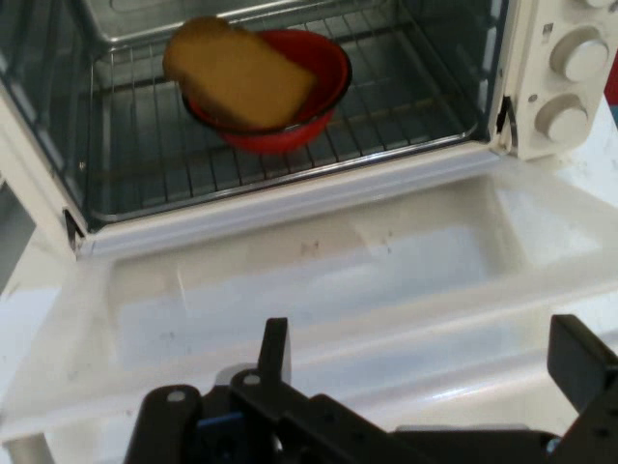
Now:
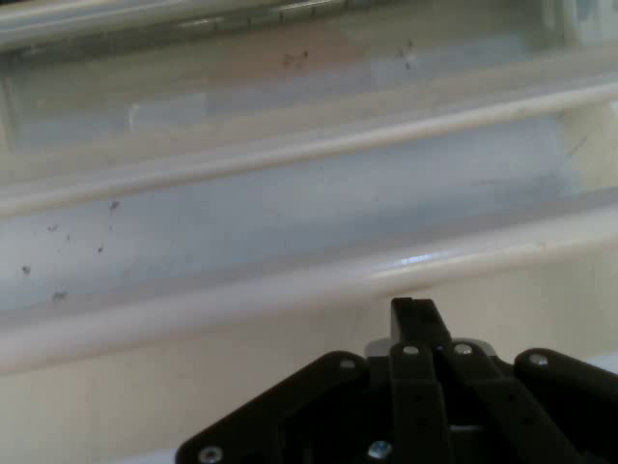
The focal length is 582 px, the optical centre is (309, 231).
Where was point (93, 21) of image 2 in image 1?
[172, 239]
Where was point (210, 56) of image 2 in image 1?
[248, 249]
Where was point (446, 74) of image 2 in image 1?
[417, 256]
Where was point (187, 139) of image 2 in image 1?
[236, 313]
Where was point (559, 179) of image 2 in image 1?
[499, 333]
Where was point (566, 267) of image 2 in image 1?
[506, 400]
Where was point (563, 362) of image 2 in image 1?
on the gripper
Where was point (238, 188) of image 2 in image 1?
hidden
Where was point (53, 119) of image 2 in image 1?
[140, 302]
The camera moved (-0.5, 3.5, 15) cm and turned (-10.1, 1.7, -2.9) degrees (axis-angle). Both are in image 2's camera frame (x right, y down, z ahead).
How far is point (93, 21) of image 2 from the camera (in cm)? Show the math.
Match in image 1: (172, 239)
Lens distortion: small
With the camera's turn undone = (172, 239) rotated by (10.1, -1.7, 2.9) degrees = (154, 128)
Parallax in y = 128 − 21 = 107 px
Pixels from centre = 128 − 231 = -103 px
Depth = (focal length × move down − pixels from centre × move ahead) ÷ parallax = (582 × 3.5 − (-103) × 15) ÷ 107 = (2037 − (-1545)) ÷ 107 = 3582 ÷ 107 = 33.5 cm
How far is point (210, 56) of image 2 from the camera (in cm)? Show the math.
Match in image 1: (248, 249)
Lens distortion: small
With the camera's turn undone = (248, 249) rotated by (10.1, -1.7, 2.9) degrees = (231, 142)
Parallax in y = 142 − 56 = 86 px
Pixels from centre = 142 − 231 = -89 px
Depth = (focal length × move down − pixels from centre × move ahead) ÷ parallax = (582 × 3.5 − (-89) × 15) ÷ 86 = (2037 − (-1335)) ÷ 86 = 3372 ÷ 86 = 39.2 cm
